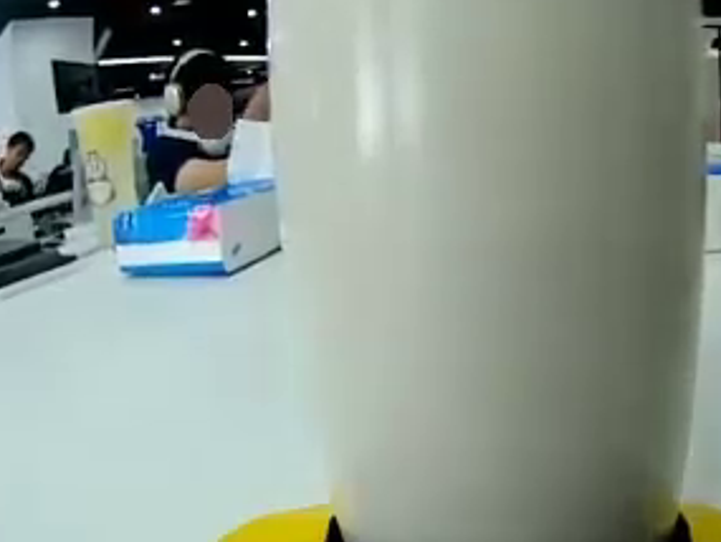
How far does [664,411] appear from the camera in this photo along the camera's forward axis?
65mm

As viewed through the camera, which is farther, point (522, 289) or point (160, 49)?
point (160, 49)

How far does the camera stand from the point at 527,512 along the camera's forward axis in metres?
0.066

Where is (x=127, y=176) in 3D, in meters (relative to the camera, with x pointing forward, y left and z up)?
(0.644, 0.310, 0.115)

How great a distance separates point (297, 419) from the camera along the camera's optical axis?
198 millimetres

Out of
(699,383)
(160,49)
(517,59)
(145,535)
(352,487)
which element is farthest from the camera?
(160,49)

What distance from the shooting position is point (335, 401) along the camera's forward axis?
0.077 m

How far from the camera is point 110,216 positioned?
0.634 metres

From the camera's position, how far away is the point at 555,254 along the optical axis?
5.7 cm

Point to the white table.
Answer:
[26,472]

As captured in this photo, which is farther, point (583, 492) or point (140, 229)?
point (140, 229)

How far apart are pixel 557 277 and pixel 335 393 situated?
1.43 inches

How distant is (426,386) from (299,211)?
0.029 metres

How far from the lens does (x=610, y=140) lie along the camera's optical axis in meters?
0.054

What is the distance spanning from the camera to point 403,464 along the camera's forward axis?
0.233 ft

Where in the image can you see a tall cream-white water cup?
[479, 140]

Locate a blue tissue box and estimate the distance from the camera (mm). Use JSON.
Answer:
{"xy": [191, 239], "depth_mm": 425}

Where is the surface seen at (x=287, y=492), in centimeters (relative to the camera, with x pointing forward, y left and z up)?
(15.5, 2.6, -6.6)

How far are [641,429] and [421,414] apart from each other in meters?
0.030

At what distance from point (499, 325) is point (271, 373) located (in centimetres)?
19.1
